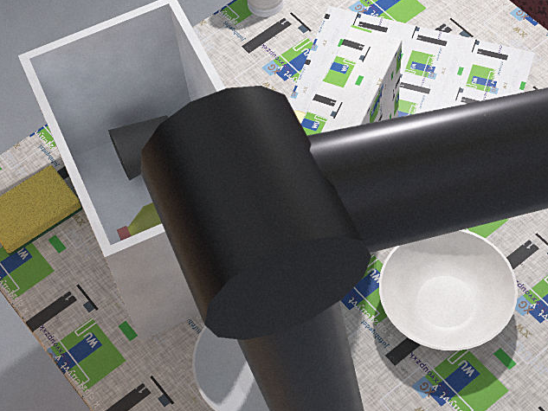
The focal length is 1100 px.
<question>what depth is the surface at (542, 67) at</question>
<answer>Roughly 151 cm.</answer>
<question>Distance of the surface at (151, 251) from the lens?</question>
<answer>Roughly 118 cm.</answer>
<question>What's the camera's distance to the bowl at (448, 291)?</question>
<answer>Roughly 134 cm.</answer>
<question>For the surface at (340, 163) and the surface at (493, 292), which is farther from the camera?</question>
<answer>The surface at (493, 292).</answer>
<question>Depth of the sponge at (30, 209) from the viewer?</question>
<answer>Roughly 142 cm.</answer>
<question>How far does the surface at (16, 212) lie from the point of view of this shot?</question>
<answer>Roughly 142 cm.</answer>
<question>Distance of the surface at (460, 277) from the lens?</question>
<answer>Roughly 135 cm.</answer>
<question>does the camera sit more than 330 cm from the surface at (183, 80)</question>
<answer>Nope.</answer>
